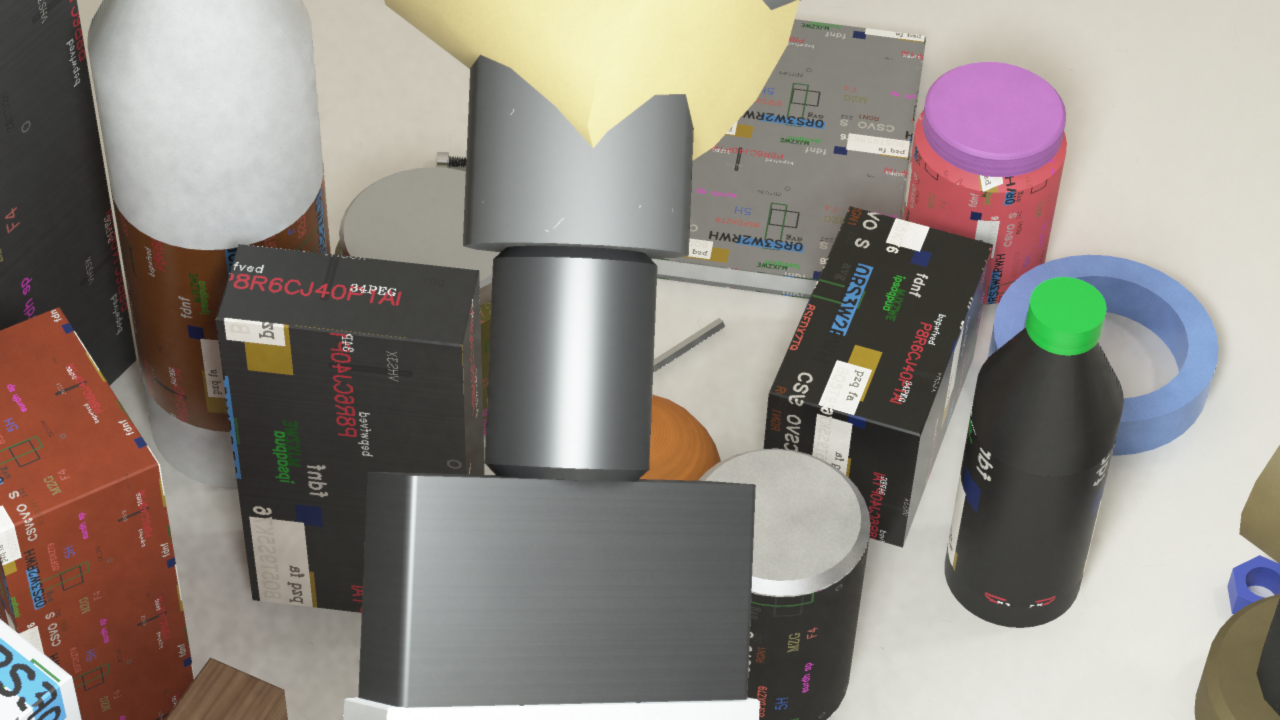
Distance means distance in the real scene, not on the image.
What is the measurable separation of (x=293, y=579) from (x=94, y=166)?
0.196m

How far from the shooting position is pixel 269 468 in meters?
1.137

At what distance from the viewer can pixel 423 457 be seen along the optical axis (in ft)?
3.671

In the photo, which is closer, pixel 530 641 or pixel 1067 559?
pixel 530 641

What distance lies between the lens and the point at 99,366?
1.270m

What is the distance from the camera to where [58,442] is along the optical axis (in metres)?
1.055

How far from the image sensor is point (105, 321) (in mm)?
1258

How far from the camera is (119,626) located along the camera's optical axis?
110.4 centimetres

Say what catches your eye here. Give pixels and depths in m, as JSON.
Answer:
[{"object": "nut", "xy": [1252, 576], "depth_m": 1.221}, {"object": "bottle", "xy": [1035, 462], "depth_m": 1.126}]

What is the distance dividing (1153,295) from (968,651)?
0.706 feet

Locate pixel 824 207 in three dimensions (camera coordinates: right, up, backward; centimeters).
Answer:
(8.9, 7.4, -135.4)

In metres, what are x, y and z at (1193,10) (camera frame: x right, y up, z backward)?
(0.293, 0.185, -1.478)

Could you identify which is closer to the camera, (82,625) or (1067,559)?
(82,625)

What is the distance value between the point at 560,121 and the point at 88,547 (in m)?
0.442

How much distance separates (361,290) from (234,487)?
0.199 metres

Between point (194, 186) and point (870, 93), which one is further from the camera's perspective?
point (870, 93)

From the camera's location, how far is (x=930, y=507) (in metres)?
1.252

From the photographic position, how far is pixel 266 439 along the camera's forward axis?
1.123m
